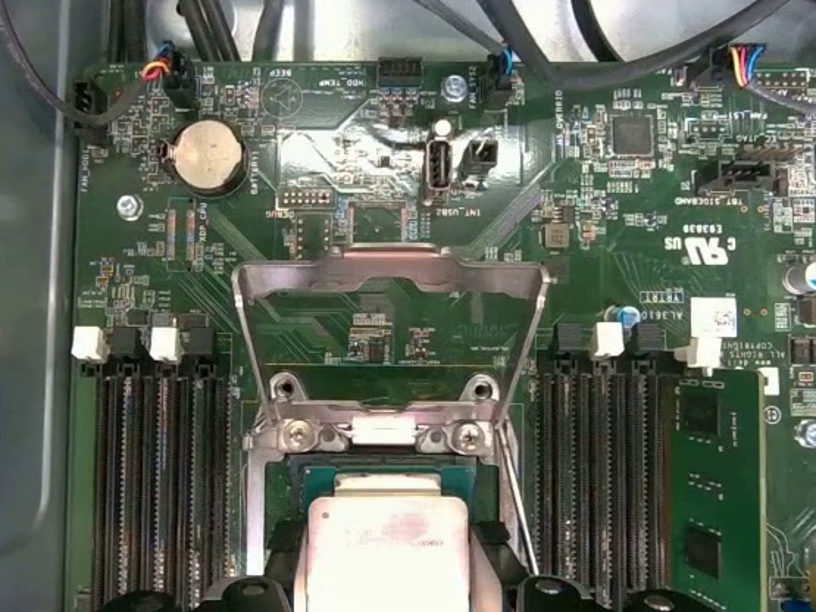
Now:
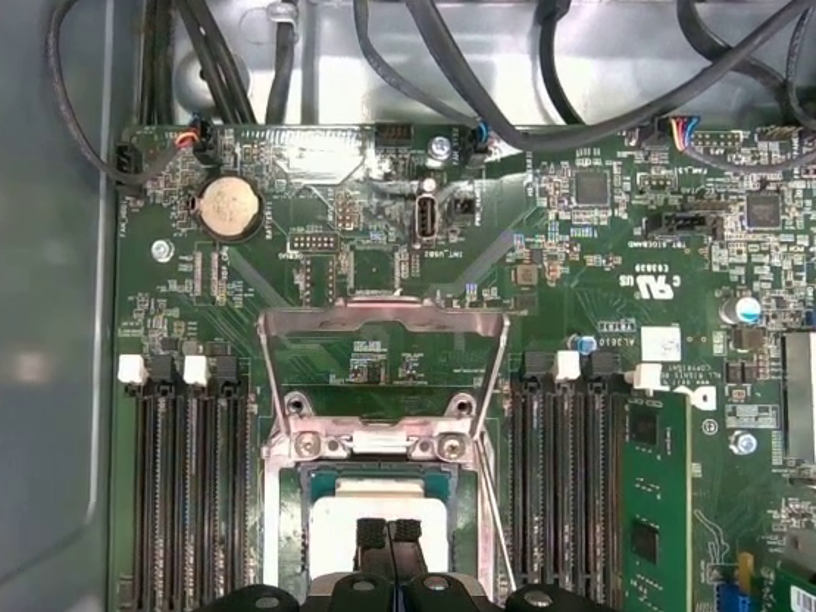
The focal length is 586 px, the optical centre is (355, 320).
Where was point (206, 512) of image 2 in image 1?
[179, 514]
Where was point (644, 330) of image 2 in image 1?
[694, 301]
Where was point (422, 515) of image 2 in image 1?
[438, 517]
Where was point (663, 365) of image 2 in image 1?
[721, 341]
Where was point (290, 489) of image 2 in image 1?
[278, 487]
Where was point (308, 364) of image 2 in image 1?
[299, 340]
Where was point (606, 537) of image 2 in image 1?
[650, 545]
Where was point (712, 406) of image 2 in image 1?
[774, 391]
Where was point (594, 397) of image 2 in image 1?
[638, 379]
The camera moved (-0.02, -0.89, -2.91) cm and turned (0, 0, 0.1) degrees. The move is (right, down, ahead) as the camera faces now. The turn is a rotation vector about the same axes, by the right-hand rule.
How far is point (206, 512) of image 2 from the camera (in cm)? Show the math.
In image 1: (179, 514)
Lens distortion: small
Without the rotation = (179, 514) rotated by (0, 0, -0.1) degrees = (179, 514)
Disparity in x = 179 - 206 = -27 px
Pixels from centre = 179 - 355 = -176 px
Depth = (focal length * move right - pixels from centre * move ahead) / disparity = (586 * (-0.02) - (-176) * (-2.91)) / (-27) = (-11.72 - 512.16) / (-27) = -523.88 / (-27) = 19.4 cm
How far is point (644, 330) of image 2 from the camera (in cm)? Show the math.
In image 1: (694, 301)
Lens distortion: small
Without the rotation = (694, 301) rotated by (0, 0, -0.1) degrees = (694, 300)
Disparity in x = 694 - 644 = 50 px
Pixels from centre = 694 - 355 = 339 px
Depth = (focal length * move right - pixels from centre * move ahead) / disparity = (586 * (-0.02) - 339 * (-2.91)) / 50 = (-11.72 - (-986.49)) / 50 = 974.77 / 50 = 19.5 cm
